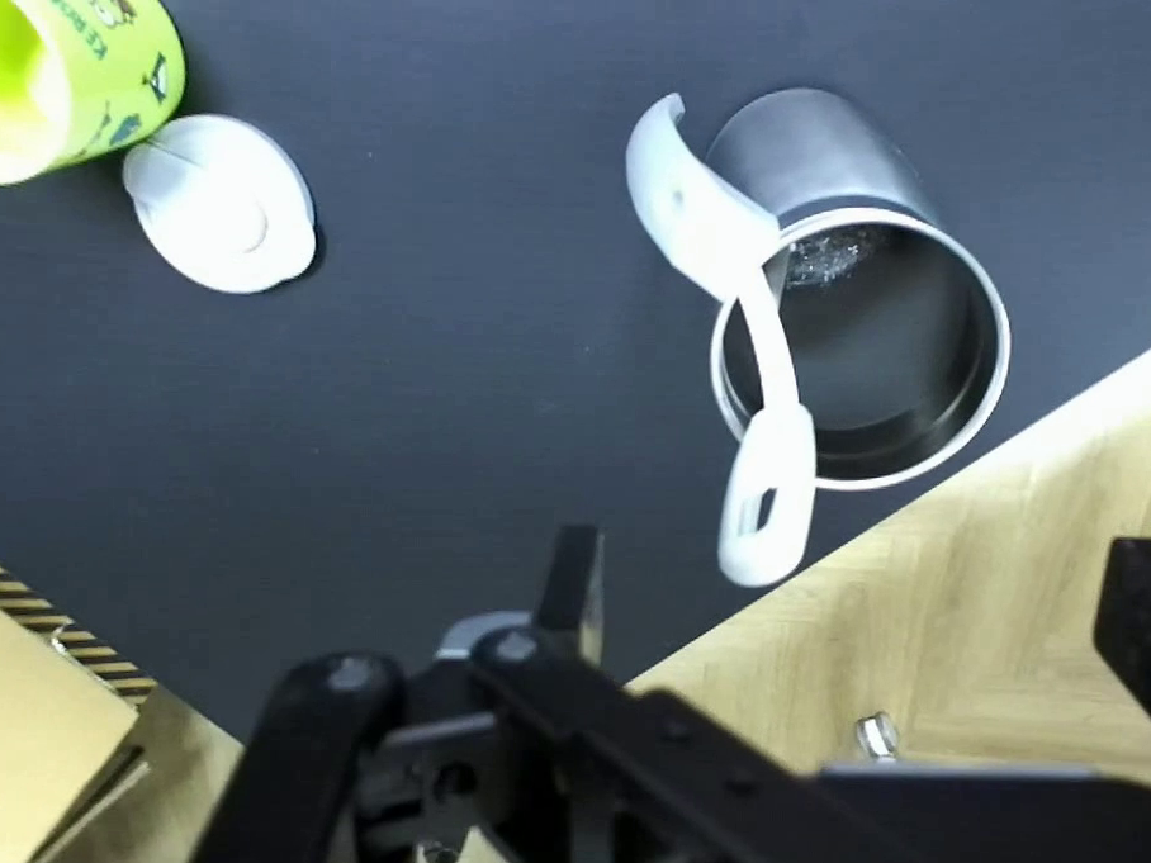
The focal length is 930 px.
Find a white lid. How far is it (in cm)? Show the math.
Pixel: (216, 185)
Edge pixels: (147, 236), (298, 172)
Span in the image = sqrt((298 - 147)^2 + (236 - 172)^2) = 164 px
True span ≈ 8.8 cm
Depth = focal length * true span / span in the image = 930 * 8.8 / 164 = 49.9 cm
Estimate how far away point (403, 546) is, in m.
0.576
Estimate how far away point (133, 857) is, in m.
1.845
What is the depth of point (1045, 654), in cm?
152.9
